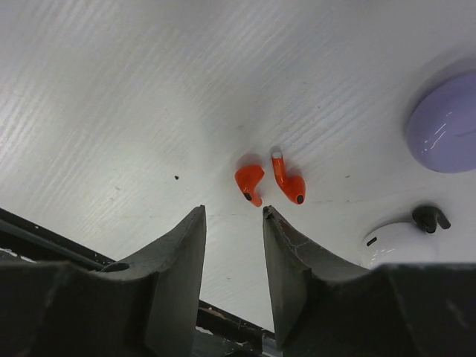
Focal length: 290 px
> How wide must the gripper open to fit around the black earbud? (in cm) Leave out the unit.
1.9
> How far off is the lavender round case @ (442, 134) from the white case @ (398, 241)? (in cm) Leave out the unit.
8.2
